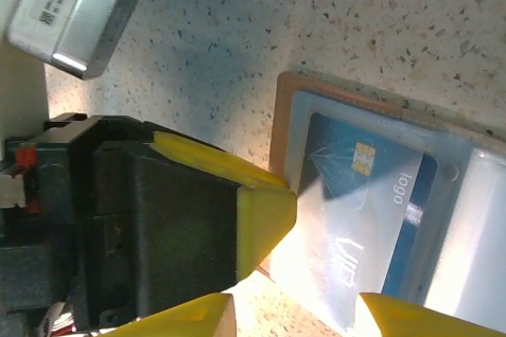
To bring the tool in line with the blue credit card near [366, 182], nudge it right.
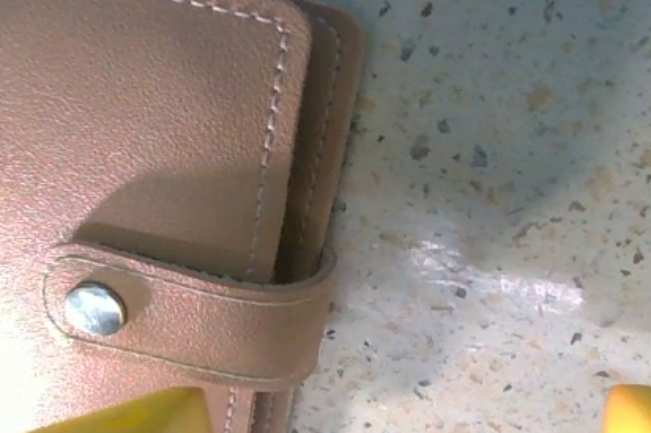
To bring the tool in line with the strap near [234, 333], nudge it left.
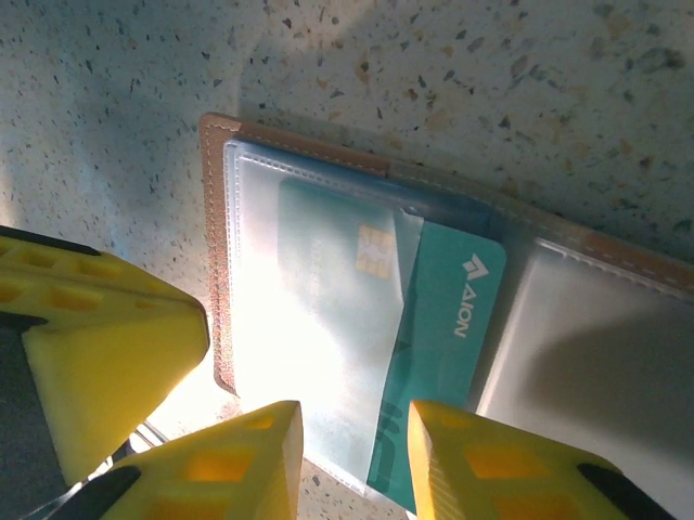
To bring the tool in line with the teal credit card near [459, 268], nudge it right.
